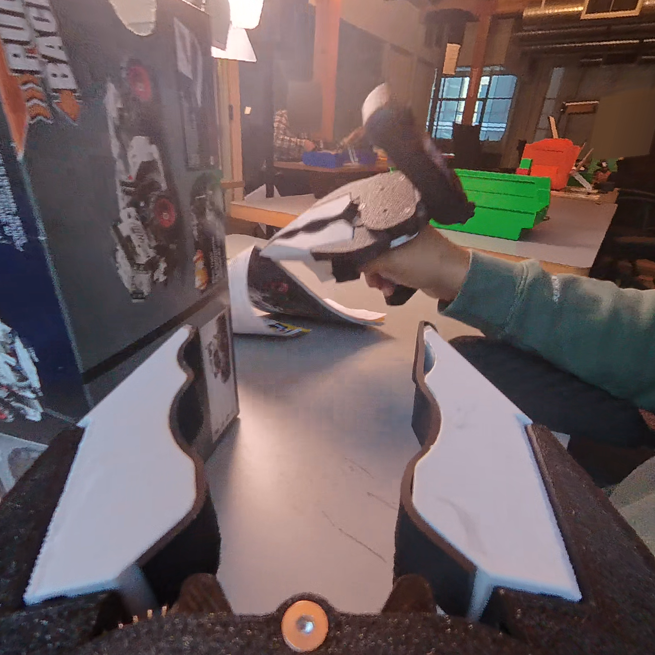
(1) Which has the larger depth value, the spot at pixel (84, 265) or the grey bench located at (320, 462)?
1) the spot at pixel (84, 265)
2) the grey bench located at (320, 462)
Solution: 2
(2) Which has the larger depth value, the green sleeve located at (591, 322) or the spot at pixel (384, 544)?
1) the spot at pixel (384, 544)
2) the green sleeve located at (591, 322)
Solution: 2
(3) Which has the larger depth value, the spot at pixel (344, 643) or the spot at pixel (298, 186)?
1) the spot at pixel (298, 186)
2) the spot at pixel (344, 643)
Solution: 1
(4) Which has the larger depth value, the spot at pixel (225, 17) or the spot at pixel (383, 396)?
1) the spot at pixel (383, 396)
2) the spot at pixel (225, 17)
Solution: 1
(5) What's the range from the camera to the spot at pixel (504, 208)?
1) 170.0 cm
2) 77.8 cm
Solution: 2
